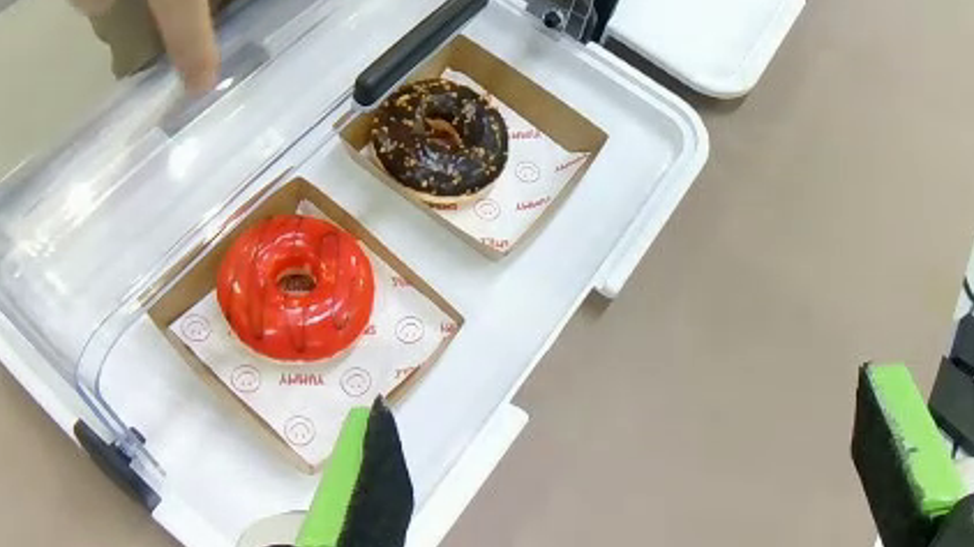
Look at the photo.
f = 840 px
Operator: Is the red-glazed donut at (294, 282) small enough across to fit a 130 mm opening?
[A] No
[B] Yes
Robot: [B] Yes
Operator: Range to the red-glazed donut at (294, 282)?
[A] 491 mm
[B] 242 mm
Robot: [A] 491 mm
Operator: What is the true 3D distance from the chocolate donut at (439, 135) to the red-glazed donut at (294, 282)?
[A] 343 mm
[B] 72 mm
[C] 157 mm
Robot: [C] 157 mm
